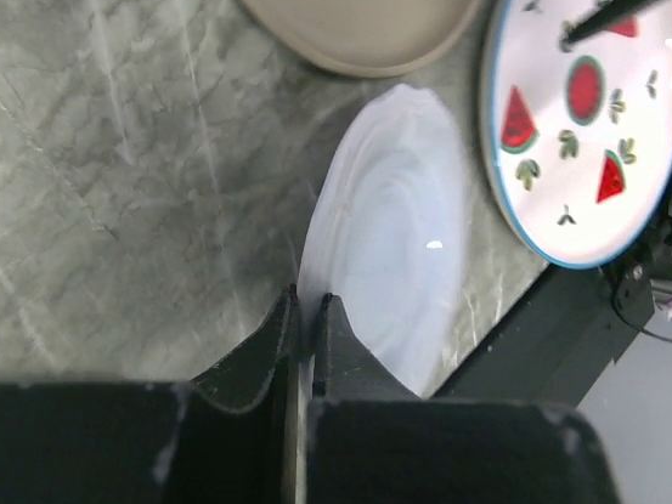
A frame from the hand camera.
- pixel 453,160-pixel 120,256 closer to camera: pixel 120,256
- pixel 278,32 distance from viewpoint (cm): 17.2
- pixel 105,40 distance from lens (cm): 15.7
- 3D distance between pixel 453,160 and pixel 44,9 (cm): 16.6
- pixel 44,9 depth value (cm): 14.6
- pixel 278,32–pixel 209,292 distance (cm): 10.3
